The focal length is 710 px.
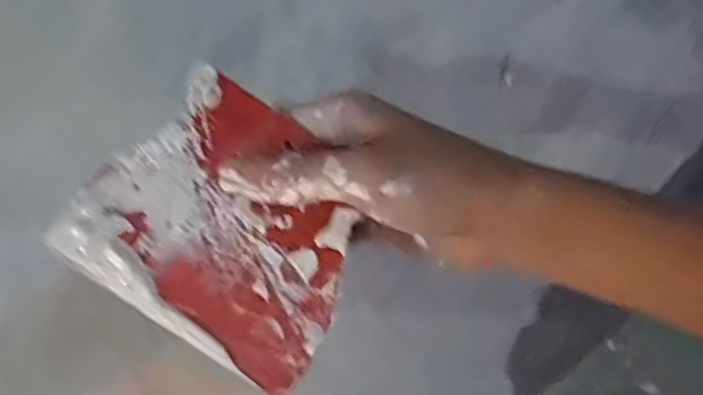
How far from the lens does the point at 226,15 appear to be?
458 mm

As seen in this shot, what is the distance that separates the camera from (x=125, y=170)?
12.35 inches

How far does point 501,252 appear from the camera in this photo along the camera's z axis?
332 millimetres

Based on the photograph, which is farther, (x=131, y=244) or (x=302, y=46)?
(x=302, y=46)

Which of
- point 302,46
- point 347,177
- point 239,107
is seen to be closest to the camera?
point 347,177

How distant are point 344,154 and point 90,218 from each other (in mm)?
114

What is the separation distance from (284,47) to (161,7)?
10.4 cm

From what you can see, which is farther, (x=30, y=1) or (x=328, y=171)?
(x=30, y=1)

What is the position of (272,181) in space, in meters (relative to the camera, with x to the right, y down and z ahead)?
(-0.034, -0.007, 0.309)

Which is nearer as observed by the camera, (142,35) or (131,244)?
(131,244)

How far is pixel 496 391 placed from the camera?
4.568ft

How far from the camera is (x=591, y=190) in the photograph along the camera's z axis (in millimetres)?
327

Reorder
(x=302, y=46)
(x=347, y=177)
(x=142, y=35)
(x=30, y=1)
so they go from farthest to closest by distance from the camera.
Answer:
(x=302, y=46)
(x=142, y=35)
(x=30, y=1)
(x=347, y=177)

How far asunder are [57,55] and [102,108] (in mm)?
40

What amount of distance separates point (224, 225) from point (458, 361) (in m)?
1.164

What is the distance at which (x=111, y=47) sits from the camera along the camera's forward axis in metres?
0.413

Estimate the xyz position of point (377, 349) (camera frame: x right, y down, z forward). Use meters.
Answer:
(0.052, 0.304, 1.408)

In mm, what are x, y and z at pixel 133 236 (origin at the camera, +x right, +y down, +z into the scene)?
(-96, 17, 310)

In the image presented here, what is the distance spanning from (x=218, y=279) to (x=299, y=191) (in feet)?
0.176

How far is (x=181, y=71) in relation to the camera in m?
0.449

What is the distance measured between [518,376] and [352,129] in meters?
1.180

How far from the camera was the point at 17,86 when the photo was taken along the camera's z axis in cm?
39.3

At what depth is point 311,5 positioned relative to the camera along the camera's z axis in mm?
515
